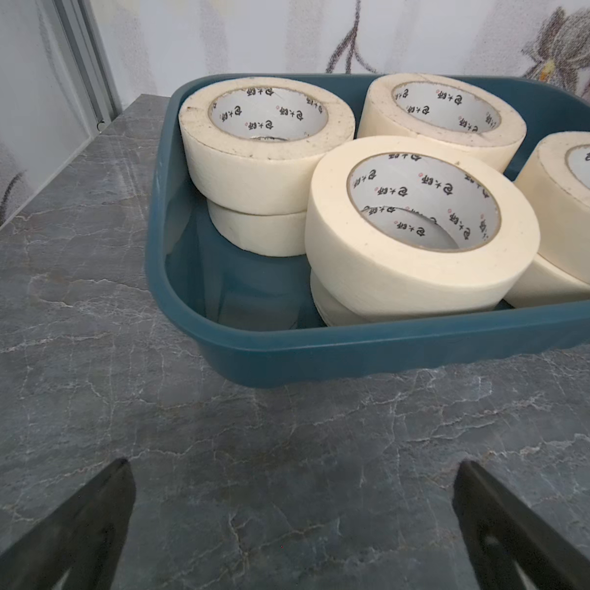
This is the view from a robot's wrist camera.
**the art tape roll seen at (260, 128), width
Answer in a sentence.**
That'd be about 9.1 cm.

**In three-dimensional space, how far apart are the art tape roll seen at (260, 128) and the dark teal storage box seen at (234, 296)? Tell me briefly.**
Somewhere around 12.1 cm.

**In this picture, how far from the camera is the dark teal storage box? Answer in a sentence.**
Its depth is about 22.5 cm.

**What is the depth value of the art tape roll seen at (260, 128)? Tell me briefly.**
Approximately 24.7 cm.

